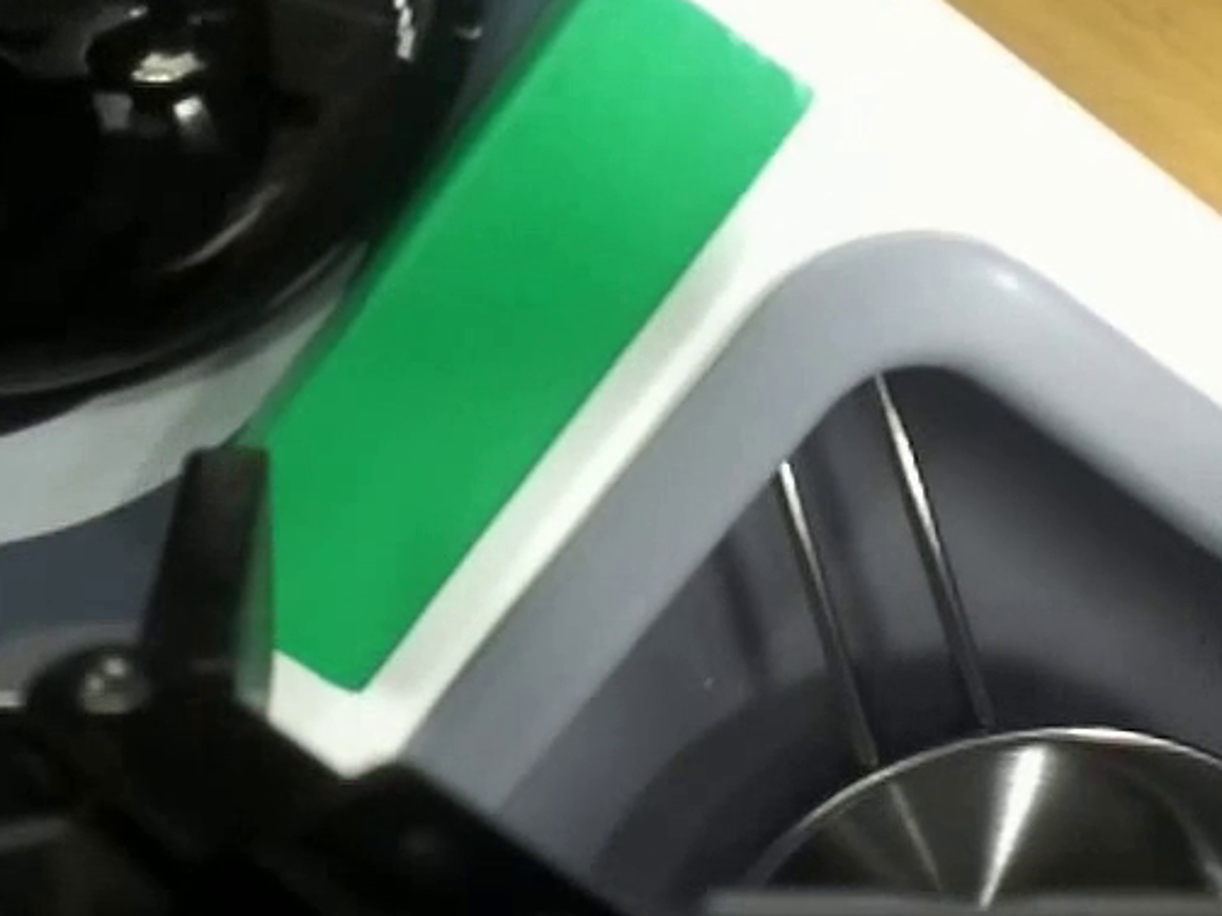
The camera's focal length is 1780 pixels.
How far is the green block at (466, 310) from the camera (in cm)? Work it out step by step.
Physical span ≈ 2.9 cm
Edges: (382, 248), (586, 398)
Span in the image = √((586 - 382)² + (398 - 248)²) = 253 px
Depth = focal length · physical span / span in the image = 1780 · 2.9 / 253 = 20.4 cm
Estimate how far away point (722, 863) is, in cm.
32.0
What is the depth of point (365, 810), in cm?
9.5
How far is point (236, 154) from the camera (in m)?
0.200
